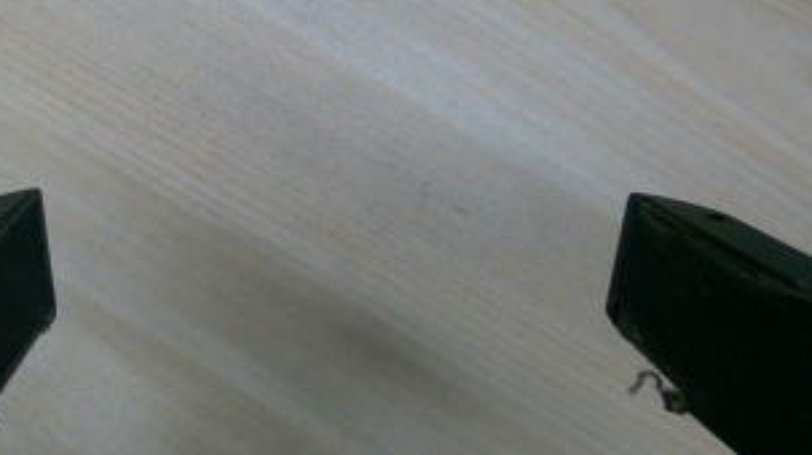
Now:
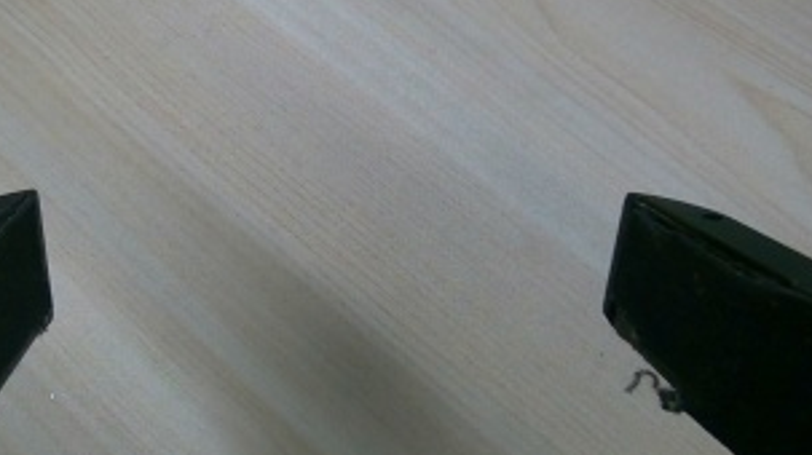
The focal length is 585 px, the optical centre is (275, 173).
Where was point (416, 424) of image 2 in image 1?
[249, 287]
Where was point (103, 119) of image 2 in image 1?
out of view
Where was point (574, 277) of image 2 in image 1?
[392, 112]
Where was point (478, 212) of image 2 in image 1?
[288, 63]
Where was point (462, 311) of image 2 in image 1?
[283, 166]
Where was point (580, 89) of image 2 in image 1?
out of view
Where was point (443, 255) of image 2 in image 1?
[257, 113]
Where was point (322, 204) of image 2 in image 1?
[121, 80]
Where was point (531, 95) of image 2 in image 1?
out of view
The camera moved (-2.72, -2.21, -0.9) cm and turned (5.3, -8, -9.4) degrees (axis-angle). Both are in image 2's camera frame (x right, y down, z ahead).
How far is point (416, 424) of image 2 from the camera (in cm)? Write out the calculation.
Same point in image 1: (249, 287)
Lens distortion: small
With the camera's turn undone = (249, 287) rotated by (-5.3, 8, 9.4) degrees = (308, 345)
Parallax in x = 308 - 416 = -108 px
Pixels from centre = 308 - 275 = 33 px
Depth = (focal length * move right - pixels from centre * move ahead) / parallax = (585 * (-2.72) - 33 * (-0.9)) / (-108) = (-1591.2 - (-29.7)) / (-108) = -1561.5 / (-108) = 14.5 cm
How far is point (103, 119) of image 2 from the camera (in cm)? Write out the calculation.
Same point in image 1: out of view, so can't triangulate
Depth by eye ≈ 16.8 cm
